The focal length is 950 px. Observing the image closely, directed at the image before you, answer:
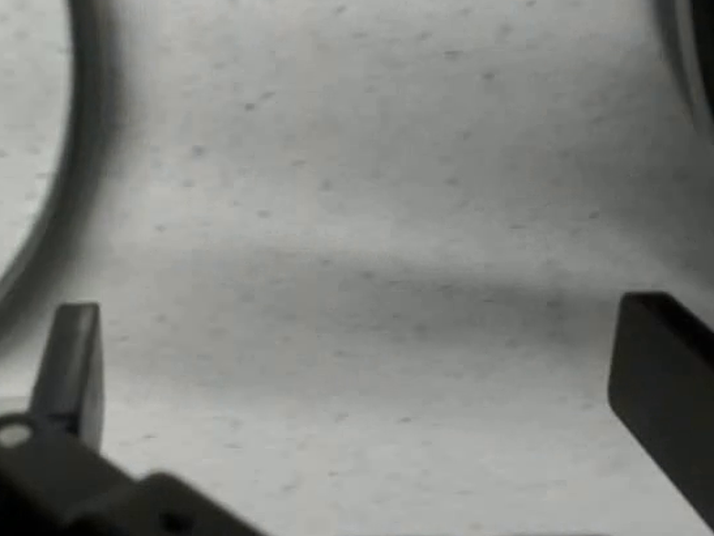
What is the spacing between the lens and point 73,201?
0.274 metres

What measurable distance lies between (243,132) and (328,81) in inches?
1.10

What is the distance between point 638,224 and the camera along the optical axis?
0.303 m

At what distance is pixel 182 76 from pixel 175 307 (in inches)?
3.01

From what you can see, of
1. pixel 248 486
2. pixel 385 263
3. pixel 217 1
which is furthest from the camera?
pixel 248 486

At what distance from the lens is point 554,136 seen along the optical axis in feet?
0.936

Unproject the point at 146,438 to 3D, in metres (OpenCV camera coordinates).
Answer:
(-0.072, 0.059, 0.322)

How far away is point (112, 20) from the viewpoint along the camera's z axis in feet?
0.823

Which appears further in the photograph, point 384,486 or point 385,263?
point 384,486

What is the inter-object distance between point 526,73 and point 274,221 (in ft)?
0.269

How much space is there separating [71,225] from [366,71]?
98mm

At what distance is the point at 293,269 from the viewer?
296 mm

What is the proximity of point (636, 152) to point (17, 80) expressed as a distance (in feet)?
0.583

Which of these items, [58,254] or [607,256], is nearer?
[58,254]

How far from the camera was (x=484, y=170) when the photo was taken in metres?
0.288

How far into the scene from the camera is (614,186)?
296 millimetres

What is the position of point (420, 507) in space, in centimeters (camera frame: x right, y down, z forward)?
(2.1, 8.4, 35.0)

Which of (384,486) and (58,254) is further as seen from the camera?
(384,486)

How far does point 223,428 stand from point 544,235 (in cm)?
12.1

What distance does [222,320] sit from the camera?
0.992ft

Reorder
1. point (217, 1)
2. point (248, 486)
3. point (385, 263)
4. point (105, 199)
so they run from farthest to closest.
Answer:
point (248, 486), point (385, 263), point (105, 199), point (217, 1)

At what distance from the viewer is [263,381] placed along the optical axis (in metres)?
0.316

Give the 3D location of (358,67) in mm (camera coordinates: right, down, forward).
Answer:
(0, -56, 267)
